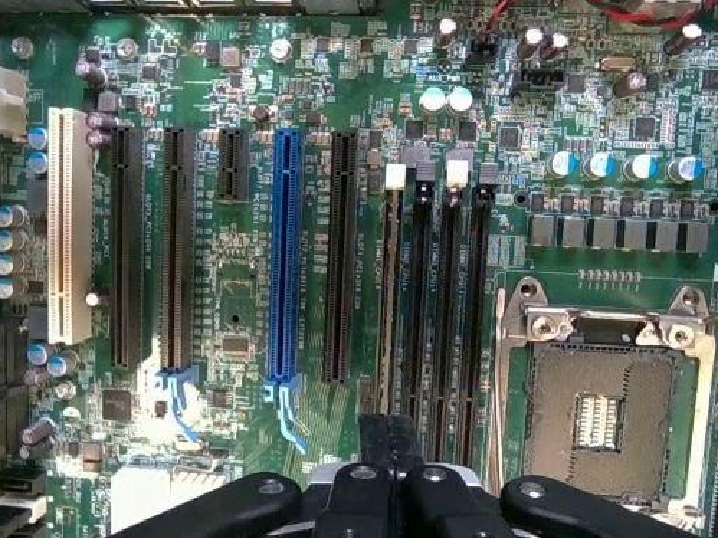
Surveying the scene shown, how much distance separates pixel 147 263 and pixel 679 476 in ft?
0.691

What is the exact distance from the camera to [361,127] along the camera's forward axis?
203mm

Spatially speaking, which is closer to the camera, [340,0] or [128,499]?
[340,0]

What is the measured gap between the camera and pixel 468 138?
20.1 centimetres

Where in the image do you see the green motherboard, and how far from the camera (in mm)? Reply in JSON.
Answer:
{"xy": [242, 281], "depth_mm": 210}

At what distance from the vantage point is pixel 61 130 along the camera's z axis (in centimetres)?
19.5

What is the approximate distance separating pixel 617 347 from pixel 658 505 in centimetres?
6.1

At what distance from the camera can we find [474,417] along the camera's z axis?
8.18 inches

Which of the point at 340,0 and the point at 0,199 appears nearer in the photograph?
the point at 340,0

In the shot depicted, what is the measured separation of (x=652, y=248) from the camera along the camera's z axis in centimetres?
19.5

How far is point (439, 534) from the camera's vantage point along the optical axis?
0.089 meters

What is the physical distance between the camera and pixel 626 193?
7.86 inches

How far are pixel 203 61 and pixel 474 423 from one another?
0.543 ft

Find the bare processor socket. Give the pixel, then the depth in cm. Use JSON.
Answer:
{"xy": [600, 416], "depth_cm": 20.6}

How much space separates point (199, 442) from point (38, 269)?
0.091 m

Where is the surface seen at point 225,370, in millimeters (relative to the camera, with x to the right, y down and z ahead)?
(-51, 39, 214)

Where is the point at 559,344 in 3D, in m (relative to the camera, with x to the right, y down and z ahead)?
(0.071, 0.027, 0.204)

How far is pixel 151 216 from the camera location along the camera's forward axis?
8.26 inches
